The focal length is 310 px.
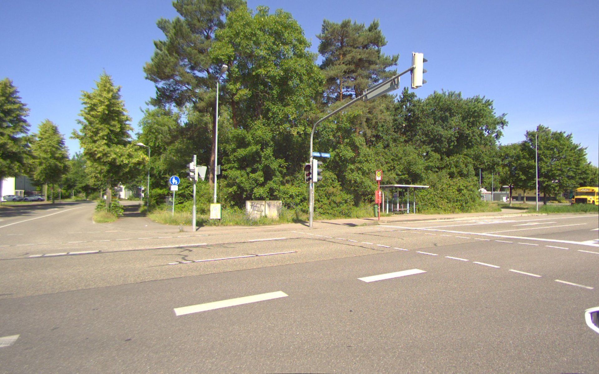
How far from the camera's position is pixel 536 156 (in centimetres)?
3673

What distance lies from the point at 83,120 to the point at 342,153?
20.0 metres

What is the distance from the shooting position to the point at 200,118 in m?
33.5

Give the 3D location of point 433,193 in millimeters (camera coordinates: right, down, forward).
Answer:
(12363, 400, 28794)

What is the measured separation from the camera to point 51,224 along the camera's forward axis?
16587 mm

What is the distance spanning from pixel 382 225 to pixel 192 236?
8.76 m

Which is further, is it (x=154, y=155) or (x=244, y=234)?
(x=154, y=155)

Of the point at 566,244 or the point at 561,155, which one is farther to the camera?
the point at 561,155

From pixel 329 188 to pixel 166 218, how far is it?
11265 millimetres

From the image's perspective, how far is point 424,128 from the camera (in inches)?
1433

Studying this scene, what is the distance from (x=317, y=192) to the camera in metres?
22.4

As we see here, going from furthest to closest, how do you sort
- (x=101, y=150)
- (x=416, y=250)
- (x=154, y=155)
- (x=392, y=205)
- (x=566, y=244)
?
1. (x=154, y=155)
2. (x=392, y=205)
3. (x=101, y=150)
4. (x=566, y=244)
5. (x=416, y=250)

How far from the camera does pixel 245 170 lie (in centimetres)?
2147

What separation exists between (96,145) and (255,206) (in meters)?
13.7

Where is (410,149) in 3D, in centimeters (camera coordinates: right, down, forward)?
(1176, -412, 3321)

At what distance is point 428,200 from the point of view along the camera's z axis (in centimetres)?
2856

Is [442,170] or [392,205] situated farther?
[442,170]

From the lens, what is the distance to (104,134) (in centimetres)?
2394

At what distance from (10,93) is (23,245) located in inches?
1597

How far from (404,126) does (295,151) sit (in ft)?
74.7

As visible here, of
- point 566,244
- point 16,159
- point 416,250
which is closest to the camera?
point 416,250

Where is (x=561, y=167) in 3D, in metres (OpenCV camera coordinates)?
(28.99, -2.36, 34.30)

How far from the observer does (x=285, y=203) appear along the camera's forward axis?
20.0 metres
